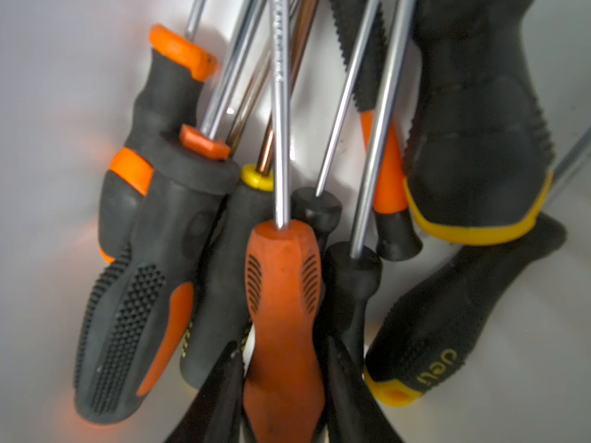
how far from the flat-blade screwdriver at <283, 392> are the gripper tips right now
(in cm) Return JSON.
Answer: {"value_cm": 2.5}
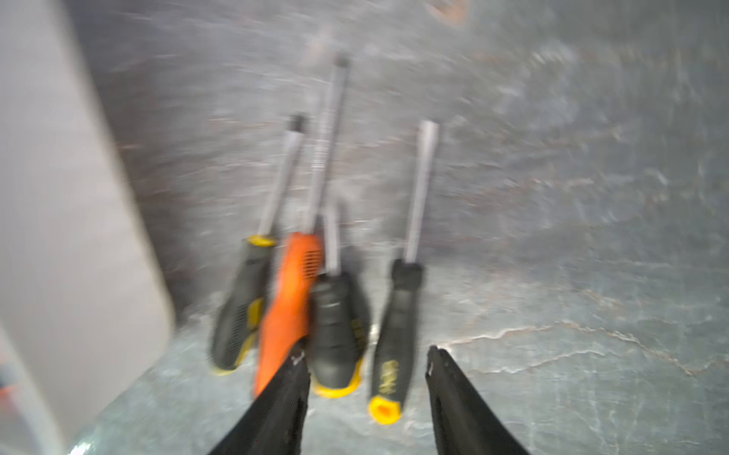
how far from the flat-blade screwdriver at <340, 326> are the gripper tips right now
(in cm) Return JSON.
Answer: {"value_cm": 4.8}
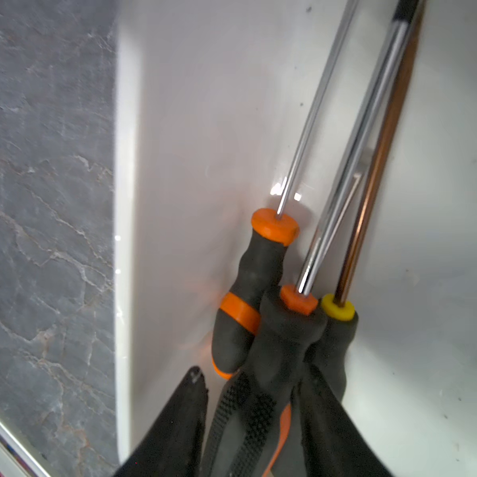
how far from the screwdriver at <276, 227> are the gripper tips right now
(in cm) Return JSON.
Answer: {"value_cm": 5.4}
